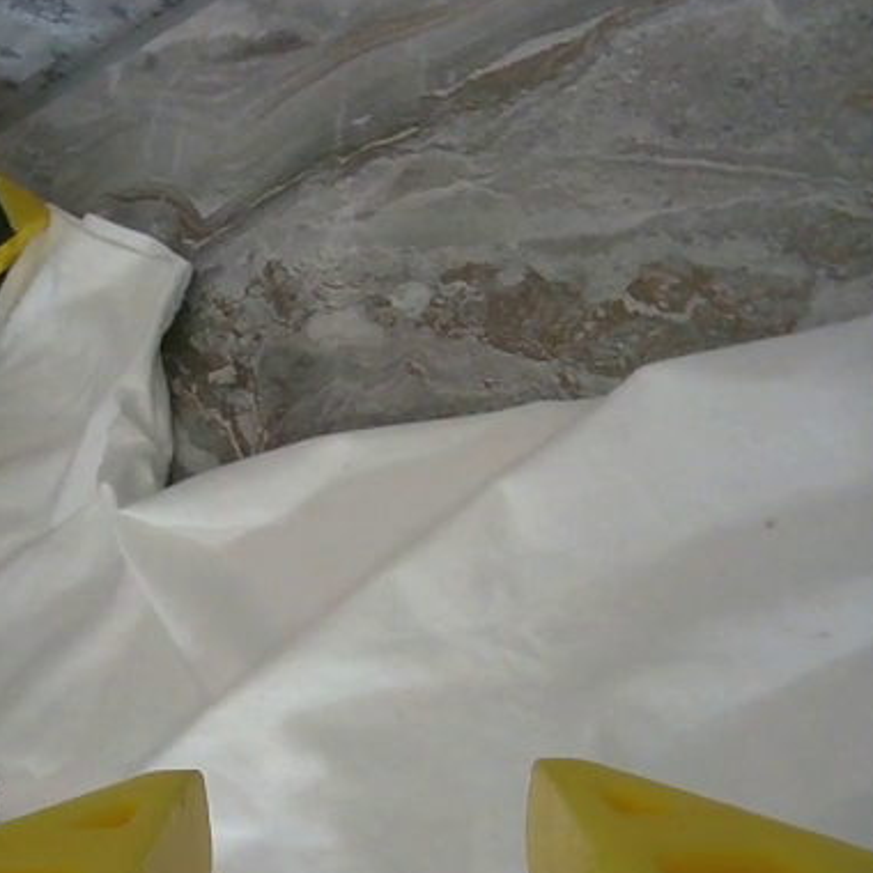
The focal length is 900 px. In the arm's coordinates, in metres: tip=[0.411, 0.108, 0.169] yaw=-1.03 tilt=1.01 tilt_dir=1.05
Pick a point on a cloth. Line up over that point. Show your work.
Cloth: pixel (777, 580)
Where the gripper would land: (774, 813)
Error right in the image: about 0.010 m
Error up in the image: about 0.052 m
Image right, in the arm's axes = (cos(yaw), sin(yaw)) = (cos(-1.03), sin(-1.03)) = (0.515, -0.857)
Image up, in the arm's axes = (-sin(yaw), cos(yaw)) = (0.857, 0.515)
Move = error right * image right + error up * image up = 0.010 * (0.515, -0.857) + 0.052 * (0.857, 0.515) = (0.050, 0.018) m
Goal = tip + move = (0.411, 0.108) + (0.050, 0.018) = (0.461, 0.126) m
Distance to move = sqrt(0.050^2 + 0.018^2) = 0.053 m
Lined up already (within 0.02 m)? 0.053 >= 0.02, so no
